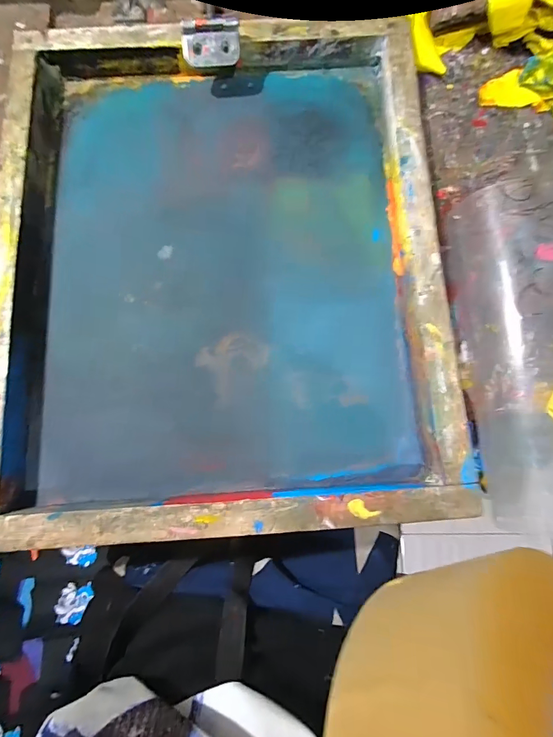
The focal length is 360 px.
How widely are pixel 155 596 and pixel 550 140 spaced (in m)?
0.68

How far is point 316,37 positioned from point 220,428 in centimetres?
46.3

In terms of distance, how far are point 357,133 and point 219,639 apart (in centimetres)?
56.9

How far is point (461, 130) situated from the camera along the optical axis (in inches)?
17.31

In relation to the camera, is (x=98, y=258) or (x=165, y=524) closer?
(x=165, y=524)

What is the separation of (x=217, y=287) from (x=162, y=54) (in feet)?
0.97

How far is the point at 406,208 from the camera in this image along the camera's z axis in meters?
0.39

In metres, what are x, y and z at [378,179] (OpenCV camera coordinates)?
(0.120, -0.222, 0.429)

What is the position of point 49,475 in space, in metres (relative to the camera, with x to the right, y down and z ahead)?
(-0.224, 0.106, 0.359)

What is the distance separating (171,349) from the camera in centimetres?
38.8

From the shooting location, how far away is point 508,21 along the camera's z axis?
0.42 m

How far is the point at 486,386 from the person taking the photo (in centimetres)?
38.8

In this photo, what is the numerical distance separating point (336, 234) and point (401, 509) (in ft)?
0.97

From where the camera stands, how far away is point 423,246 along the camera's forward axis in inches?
14.82

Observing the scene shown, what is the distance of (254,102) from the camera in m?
0.45

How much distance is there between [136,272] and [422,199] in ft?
1.04

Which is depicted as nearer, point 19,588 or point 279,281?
point 279,281

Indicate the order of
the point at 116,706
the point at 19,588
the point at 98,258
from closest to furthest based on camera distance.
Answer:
the point at 116,706 → the point at 98,258 → the point at 19,588

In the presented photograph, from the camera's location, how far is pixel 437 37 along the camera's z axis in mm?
450

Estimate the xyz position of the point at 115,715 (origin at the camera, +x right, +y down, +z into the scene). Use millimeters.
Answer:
(-114, 245, 257)

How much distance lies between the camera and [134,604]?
0.37 m

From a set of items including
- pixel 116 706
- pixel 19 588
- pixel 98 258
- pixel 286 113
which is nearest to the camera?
pixel 116 706

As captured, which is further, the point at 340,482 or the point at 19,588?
the point at 19,588
